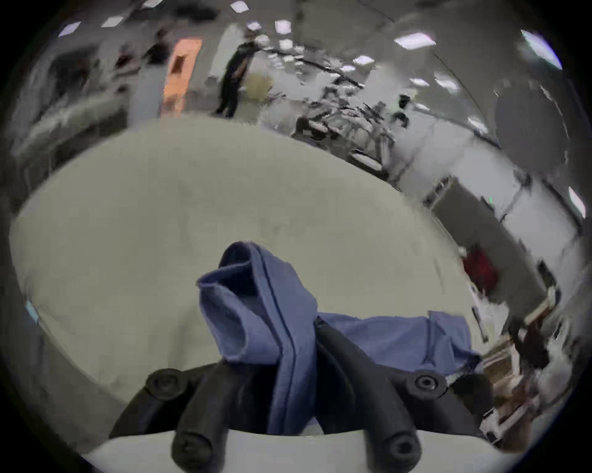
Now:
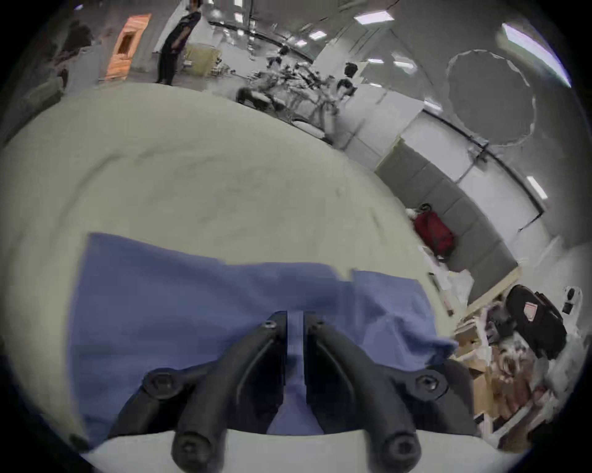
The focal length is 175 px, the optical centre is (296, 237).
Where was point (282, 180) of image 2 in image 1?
[377, 244]
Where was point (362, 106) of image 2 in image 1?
[414, 134]
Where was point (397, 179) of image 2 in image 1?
[451, 218]
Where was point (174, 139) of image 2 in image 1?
[299, 206]
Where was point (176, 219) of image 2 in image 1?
[335, 284]
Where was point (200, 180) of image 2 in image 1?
[336, 251]
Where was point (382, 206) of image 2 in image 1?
[440, 251]
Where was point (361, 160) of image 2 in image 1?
[416, 190]
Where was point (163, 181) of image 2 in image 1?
[315, 252]
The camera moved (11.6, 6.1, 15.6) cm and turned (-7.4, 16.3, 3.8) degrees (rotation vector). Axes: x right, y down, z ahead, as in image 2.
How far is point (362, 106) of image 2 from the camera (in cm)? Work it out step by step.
Same point in image 1: (414, 134)
Lens distortion: too large to triangulate
Estimated depth ≈ 286.7 cm
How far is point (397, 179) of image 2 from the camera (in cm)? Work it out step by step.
Same point in image 1: (451, 218)
Lens distortion: too large to triangulate
Estimated depth ≈ 104.7 cm
